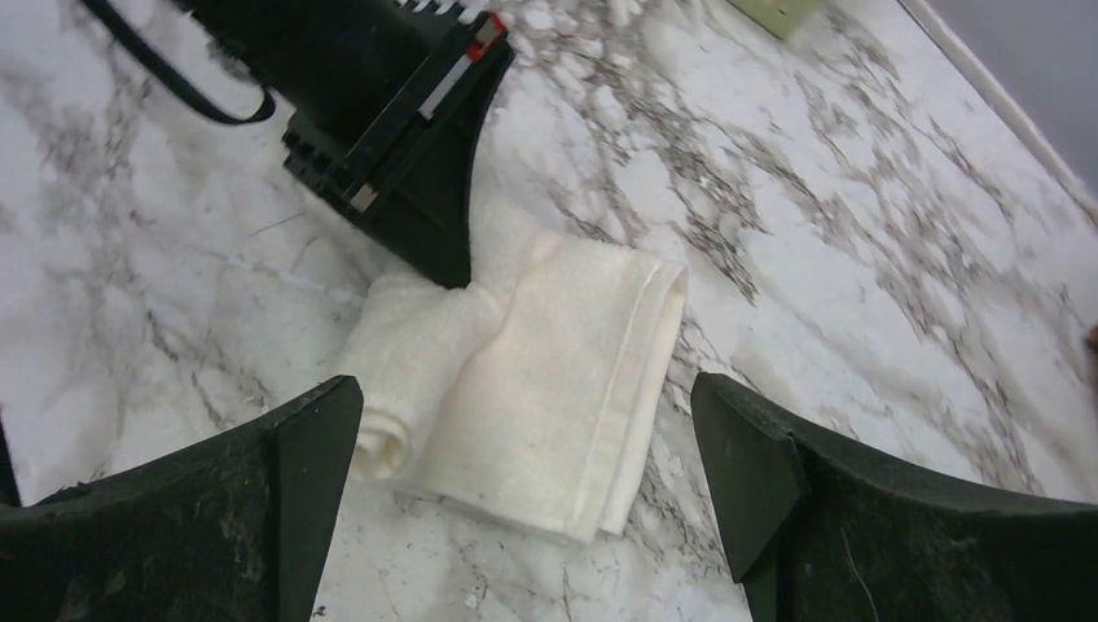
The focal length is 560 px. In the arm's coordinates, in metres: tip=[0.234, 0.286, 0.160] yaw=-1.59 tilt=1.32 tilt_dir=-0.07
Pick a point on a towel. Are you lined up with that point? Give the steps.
Towel: at (509, 368)
Going straight down, the gripper lands at: (483, 468)
Offset right in the image ≈ 0.010 m
Offset up in the image ≈ 0.046 m
Image right, in the arm's axes = (cos(yaw), sin(yaw)) = (cos(-1.59), sin(-1.59)) = (-0.019, -1.000)
Image up, in the arm's axes = (-sin(yaw), cos(yaw)) = (1.000, -0.019)
Move = offset right × image right + offset up × image up = 0.010 × (-0.019, -1.000) + 0.046 × (1.000, -0.019) = (0.046, -0.011) m
New position = tip + move = (0.234, 0.286) + (0.046, -0.011) = (0.280, 0.275) m
Length of the move = √(0.046² + (-0.011)²) = 0.047 m
Lined up (within 0.02 m)? 0.047 ≥ 0.02, so no
